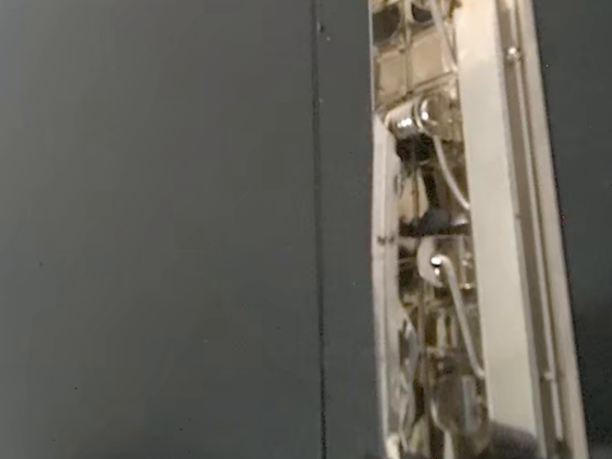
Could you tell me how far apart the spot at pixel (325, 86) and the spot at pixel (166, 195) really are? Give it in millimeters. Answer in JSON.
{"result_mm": 68}

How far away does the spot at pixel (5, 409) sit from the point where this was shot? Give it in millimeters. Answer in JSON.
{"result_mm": 262}

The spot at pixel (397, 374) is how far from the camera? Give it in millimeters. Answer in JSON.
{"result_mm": 117}

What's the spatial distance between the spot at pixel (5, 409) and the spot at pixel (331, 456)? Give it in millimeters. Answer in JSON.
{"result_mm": 176}

